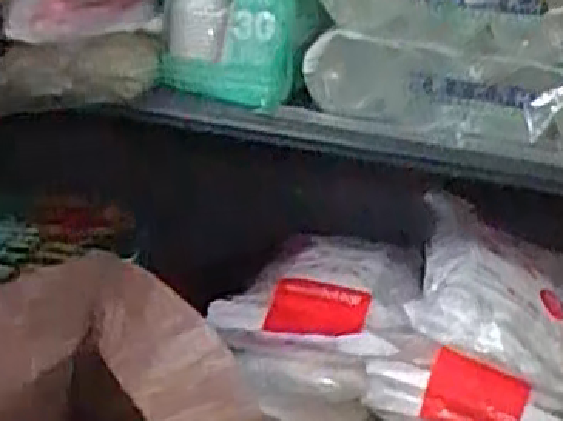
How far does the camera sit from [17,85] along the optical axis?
778 mm

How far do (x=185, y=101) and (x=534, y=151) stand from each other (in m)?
0.294

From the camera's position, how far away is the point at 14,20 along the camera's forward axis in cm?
74.6

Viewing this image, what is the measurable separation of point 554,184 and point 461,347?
0.166 m

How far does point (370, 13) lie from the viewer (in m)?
0.778

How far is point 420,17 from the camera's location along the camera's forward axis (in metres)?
0.764

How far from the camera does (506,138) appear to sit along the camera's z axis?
0.778 metres

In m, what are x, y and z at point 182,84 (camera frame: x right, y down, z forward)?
(-0.084, -0.107, 0.805)

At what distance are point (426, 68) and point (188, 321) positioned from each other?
11.16 inches

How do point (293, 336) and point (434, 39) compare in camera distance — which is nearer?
point (434, 39)

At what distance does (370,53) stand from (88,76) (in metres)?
0.237

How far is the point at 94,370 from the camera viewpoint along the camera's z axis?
0.751 meters

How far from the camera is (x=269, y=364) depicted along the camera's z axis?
88.8 centimetres

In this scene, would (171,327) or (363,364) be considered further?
(363,364)

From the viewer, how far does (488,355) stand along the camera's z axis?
828 millimetres

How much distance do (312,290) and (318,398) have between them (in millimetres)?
102

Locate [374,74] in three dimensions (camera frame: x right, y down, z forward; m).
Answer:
(0.081, -0.119, 0.823)

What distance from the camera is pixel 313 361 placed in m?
0.872

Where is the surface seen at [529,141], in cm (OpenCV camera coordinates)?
(20.2, -5.6, 76.5)

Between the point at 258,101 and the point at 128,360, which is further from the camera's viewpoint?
the point at 258,101

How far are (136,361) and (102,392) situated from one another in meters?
0.060
